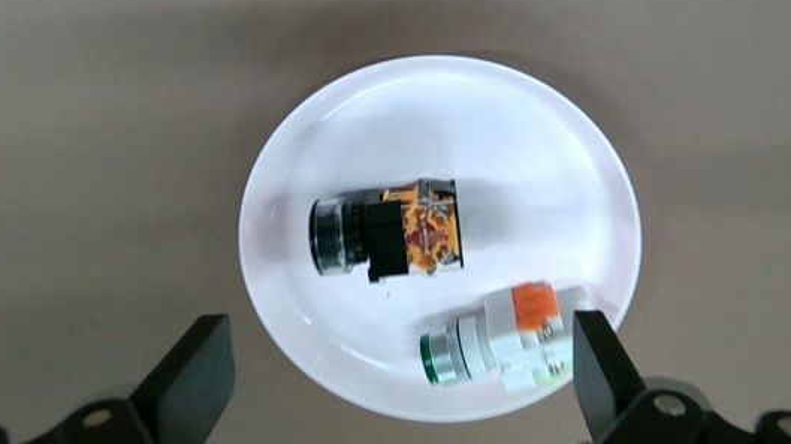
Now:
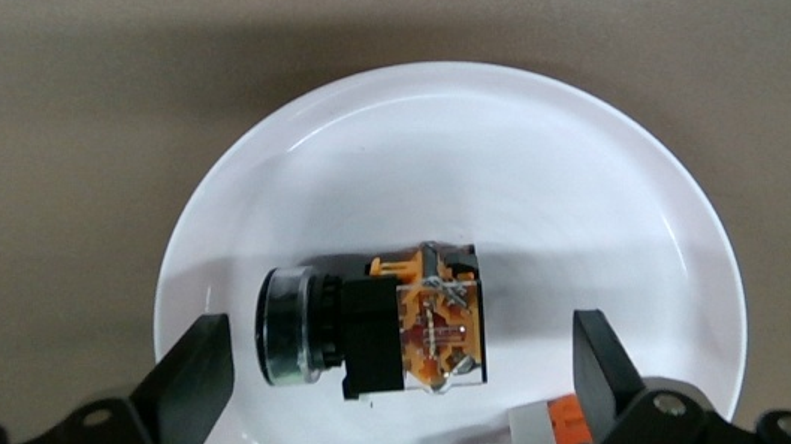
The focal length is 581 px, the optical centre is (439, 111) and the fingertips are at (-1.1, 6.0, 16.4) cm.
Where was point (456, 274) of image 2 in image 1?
[441, 197]
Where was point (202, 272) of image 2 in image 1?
[268, 204]
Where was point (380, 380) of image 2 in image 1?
[392, 268]
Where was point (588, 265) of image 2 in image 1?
[535, 192]
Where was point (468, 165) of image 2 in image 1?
[448, 123]
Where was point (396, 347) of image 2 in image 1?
[402, 245]
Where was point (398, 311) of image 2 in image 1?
[402, 222]
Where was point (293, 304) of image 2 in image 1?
[333, 221]
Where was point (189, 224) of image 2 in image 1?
[258, 173]
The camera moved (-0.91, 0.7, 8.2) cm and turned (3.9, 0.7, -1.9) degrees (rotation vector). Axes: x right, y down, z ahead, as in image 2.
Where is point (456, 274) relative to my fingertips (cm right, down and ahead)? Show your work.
Match in image 1: (441, 197)
Lens distortion: small
Without the rotation = (441, 197) rotated by (-3.9, -0.7, 1.9) degrees = (430, 238)
Parallax in y = 238 − 274 = -36 px
Pixels from centre = 238 − 111 = 127 px
Depth = (focal length × move down − pixels from centre × move ahead) ÷ parallax = (581 × 0.7 − 127 × 8.2) ÷ (-36) = (406.7 − 1041.4) ÷ (-36) = -634.7 ÷ (-36) = 17.6 cm
Right of the camera = (x − centre x) × depth ÷ focal length = (456 − 439) × 17.6 ÷ 581 = 0.5 cm
Down from the camera = (y − centre y) × depth ÷ focal length = (274 − 111) × 17.6 ÷ 581 = 4.9 cm
Offset = (right, down, depth) − fingertips = (0.5, 4.9, 17.6) − (-1.1, 6.0, 16.4) = (1.6, -1.1, 1.2) cm
Between the fingers? maybe
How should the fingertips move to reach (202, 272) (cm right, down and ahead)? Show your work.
Match in image 1: (268, 204)
Lens distortion: small
Without the rotation = (268, 204) rotated by (-3.9, -0.7, 1.9) degrees = (254, 240)
Parallax in x = 254 − 202 = 52 px
Pixels from centre = 254 − 439 = -185 px
Depth = (focal length × move right − pixels from centre × move ahead) ÷ parallax = (581 × (-0.91) − (-185) × 8.2) ÷ 52 = (-528.71 − (-1517)) ÷ 52 = 988.29 ÷ 52 = 19.0 cm
Right of the camera ≈ -7.9 cm
Down from the camera ≈ 5.4 cm
Offset = (right, down, depth) − fingertips = (-7.9, 5.4, 19.0) − (-1.1, 6.0, 16.4) = (-6.8, -0.6, 2.6) cm
Between the fingers? no
